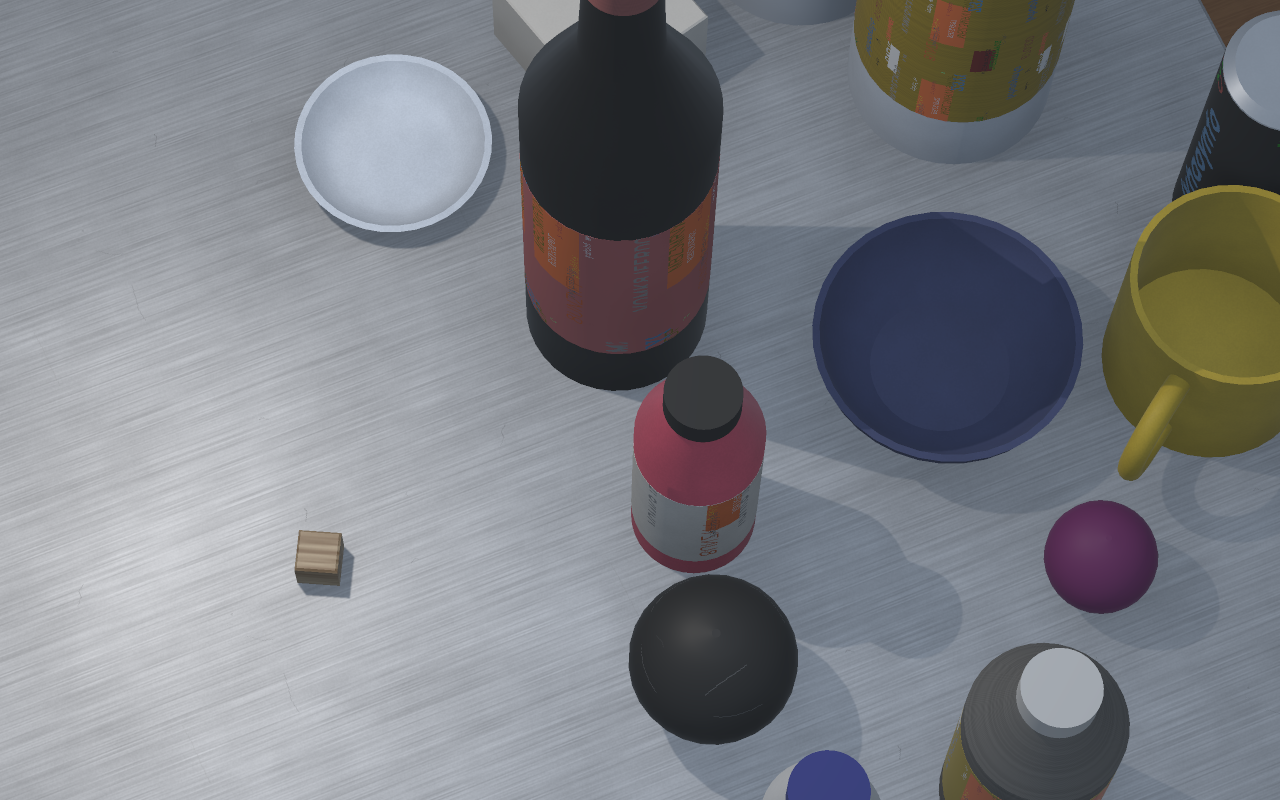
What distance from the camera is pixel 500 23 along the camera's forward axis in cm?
145.7

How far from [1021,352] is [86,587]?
15.60 inches

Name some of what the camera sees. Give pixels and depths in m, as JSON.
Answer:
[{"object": "bottle", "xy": [697, 466], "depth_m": 1.289}, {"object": "bowl", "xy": [393, 143], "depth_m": 1.451}]

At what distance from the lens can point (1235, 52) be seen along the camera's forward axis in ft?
4.354

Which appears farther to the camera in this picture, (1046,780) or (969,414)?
(969,414)

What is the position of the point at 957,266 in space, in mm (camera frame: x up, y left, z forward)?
(56, -133, 1422)

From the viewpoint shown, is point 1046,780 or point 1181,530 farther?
point 1181,530

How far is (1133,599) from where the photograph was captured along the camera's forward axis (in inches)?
53.38

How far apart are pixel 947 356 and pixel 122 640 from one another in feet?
1.177

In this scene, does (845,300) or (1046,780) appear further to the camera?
(845,300)

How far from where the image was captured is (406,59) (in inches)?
57.20

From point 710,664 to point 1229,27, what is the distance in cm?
125.3

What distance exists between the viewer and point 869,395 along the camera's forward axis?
1.408m

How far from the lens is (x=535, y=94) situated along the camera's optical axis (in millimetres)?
1240

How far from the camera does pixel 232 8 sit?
147.9cm

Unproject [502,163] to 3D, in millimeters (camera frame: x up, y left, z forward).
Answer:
(101, 59, 1453)

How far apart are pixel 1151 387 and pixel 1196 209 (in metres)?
0.074

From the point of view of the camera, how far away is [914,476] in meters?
1.402
